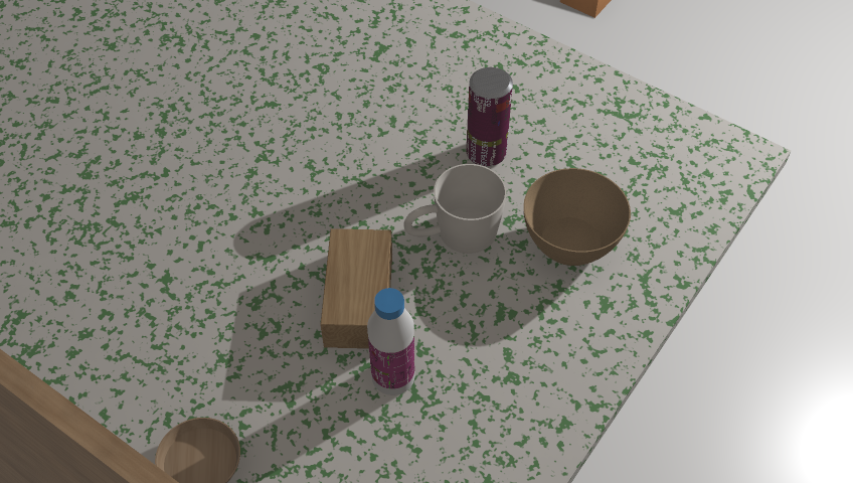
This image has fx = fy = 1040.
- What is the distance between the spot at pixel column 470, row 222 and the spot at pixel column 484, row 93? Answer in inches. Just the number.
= 6
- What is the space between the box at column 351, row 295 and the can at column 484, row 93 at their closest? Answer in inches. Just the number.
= 7
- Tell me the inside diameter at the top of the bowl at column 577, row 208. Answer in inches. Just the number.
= 5
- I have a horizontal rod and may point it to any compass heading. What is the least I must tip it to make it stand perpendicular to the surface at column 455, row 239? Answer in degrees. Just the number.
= 7
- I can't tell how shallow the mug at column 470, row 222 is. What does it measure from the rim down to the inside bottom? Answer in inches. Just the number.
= 3
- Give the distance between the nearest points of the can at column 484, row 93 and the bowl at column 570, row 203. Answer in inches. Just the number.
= 3
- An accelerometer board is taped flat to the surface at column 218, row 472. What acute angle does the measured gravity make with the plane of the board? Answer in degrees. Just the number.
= 90
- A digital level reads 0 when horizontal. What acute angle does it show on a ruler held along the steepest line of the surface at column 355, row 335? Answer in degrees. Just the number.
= 90
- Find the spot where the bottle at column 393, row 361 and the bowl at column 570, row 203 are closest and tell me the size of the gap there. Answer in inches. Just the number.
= 8
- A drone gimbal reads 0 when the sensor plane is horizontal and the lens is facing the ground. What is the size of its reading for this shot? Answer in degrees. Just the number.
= 37
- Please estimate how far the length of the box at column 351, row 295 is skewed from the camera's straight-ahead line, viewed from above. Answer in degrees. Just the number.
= 2
